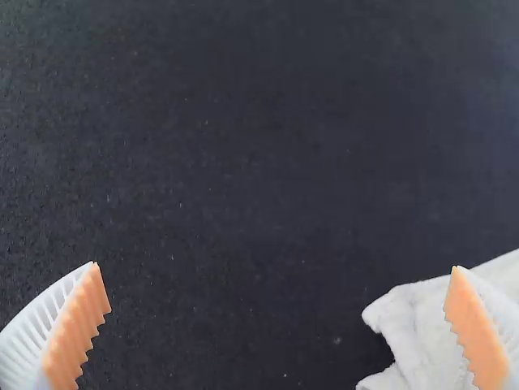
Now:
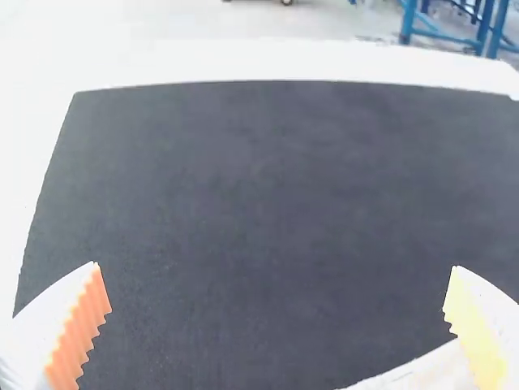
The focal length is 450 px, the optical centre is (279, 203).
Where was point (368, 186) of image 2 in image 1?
[402, 19]
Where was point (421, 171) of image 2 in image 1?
[457, 23]
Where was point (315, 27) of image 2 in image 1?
out of view
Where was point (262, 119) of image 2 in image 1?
out of view
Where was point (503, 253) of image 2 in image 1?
out of view
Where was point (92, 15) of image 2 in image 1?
out of view
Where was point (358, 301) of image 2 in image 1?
[396, 153]
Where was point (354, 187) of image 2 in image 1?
[387, 15]
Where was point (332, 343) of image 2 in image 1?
[364, 207]
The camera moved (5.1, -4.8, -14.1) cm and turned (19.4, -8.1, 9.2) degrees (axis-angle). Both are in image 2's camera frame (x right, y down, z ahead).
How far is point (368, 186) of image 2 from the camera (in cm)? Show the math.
Match in image 1: (402, 19)
Lens distortion: too large to triangulate
Depth by eye ≈ 58.1 cm
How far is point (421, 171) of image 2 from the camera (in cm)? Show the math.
Match in image 1: (457, 23)
Lens distortion: too large to triangulate
Depth by eye ≈ 62.2 cm
